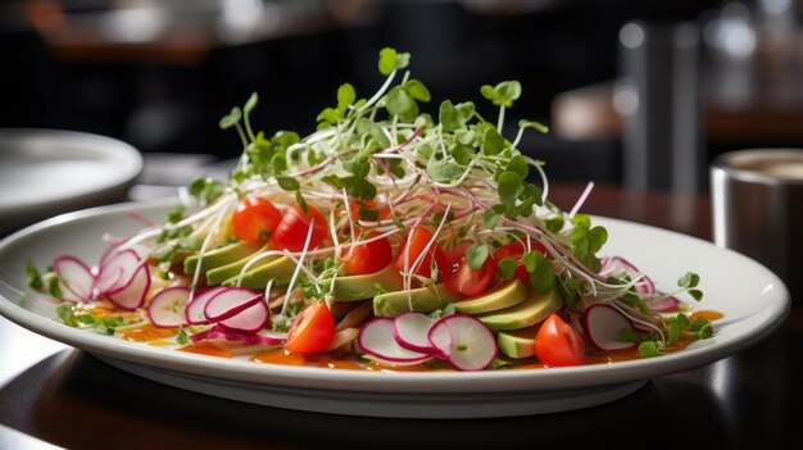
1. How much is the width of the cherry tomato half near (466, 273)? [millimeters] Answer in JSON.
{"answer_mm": 20}
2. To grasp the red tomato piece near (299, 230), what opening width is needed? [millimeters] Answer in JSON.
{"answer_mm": 25}
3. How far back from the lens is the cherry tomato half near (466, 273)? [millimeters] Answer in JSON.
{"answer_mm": 700}
